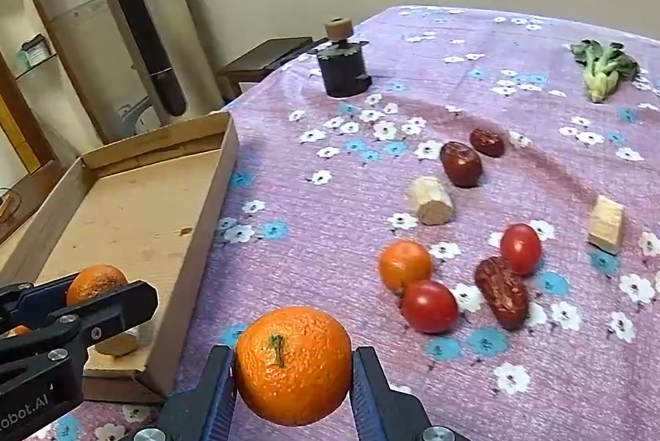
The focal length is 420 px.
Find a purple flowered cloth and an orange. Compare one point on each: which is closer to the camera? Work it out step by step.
Purple flowered cloth: at (597, 366), depth ≈ 18.1 cm
Orange: at (292, 363), depth ≈ 10.7 cm
Depths: 10.7 < 18.1
Closer to the camera: orange
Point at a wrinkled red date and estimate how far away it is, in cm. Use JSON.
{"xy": [502, 289], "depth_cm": 21.4}
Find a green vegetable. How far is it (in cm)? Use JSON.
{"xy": [608, 65], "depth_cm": 35.7}
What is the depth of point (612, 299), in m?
0.204
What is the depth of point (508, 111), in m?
0.378
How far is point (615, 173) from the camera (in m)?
0.273
